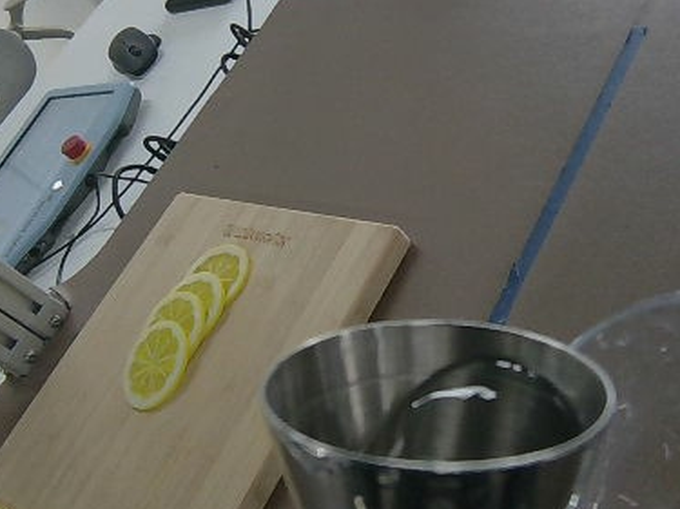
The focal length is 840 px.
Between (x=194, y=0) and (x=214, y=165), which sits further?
(x=194, y=0)

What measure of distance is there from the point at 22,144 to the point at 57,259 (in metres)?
0.28

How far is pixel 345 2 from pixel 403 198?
0.28 metres

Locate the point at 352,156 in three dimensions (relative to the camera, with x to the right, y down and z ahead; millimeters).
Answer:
(9, -71, 610)

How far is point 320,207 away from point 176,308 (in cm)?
12.1

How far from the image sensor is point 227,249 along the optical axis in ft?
1.95

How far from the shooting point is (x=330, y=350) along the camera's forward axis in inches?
8.41

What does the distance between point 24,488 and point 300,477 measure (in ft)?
1.45

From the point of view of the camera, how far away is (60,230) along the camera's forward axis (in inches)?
39.63

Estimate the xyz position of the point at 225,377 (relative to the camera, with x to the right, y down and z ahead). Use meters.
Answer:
(-0.070, 0.075, 0.521)

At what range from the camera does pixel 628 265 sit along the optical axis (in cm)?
42.7

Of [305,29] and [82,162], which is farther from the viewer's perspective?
[82,162]

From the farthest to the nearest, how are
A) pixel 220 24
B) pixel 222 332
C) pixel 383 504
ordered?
pixel 220 24
pixel 222 332
pixel 383 504

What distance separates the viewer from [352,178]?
23.44 inches

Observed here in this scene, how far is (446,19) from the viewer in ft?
2.12

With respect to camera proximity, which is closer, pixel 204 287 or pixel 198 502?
pixel 198 502

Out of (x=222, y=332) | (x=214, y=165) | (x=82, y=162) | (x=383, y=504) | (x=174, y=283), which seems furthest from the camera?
(x=82, y=162)

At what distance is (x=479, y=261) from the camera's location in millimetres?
484

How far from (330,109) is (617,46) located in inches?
8.99

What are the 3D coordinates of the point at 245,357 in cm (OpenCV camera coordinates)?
(-5.8, 6.3, 52.2)

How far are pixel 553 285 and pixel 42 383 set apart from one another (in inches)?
15.66

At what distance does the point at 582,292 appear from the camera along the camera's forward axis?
43.3 cm

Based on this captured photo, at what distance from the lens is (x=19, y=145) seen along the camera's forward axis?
3.865 feet
